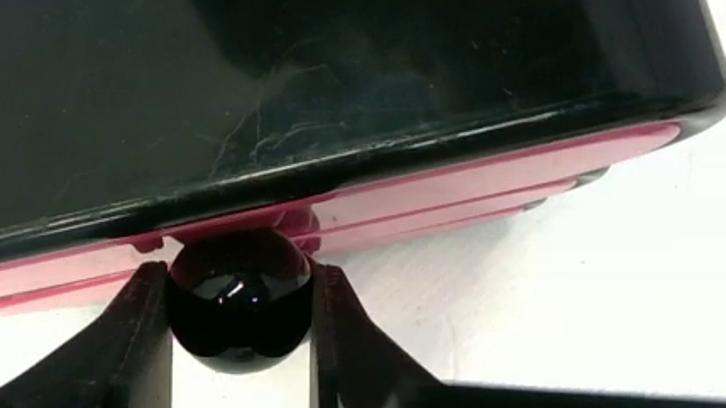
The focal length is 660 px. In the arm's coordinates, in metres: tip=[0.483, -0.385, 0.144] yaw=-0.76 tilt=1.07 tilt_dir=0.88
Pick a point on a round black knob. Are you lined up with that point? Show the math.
Round black knob: pixel (237, 285)
Going straight down, the gripper lands at: (244, 278)
Gap right in the image ≈ 0.003 m
Gap up in the image ≈ -0.003 m
Image right, in the arm's axes = (cos(yaw), sin(yaw)) = (cos(-0.76), sin(-0.76)) = (0.725, -0.689)
Image up, in the arm's axes = (-sin(yaw), cos(yaw)) = (0.689, 0.725)
Move = gap right · image right + gap up · image up = 0.003 · (0.725, -0.689) + (-0.003) · (0.689, 0.725) = (0.000, -0.004) m
Target = tip + move = (0.483, -0.385) + (0.000, -0.004) = (0.483, -0.389) m
Length of the move = √(0.000² + (-0.004)²) = 0.004 m
Lined up (within 0.02 m)? 0.004 < 0.02, so yes
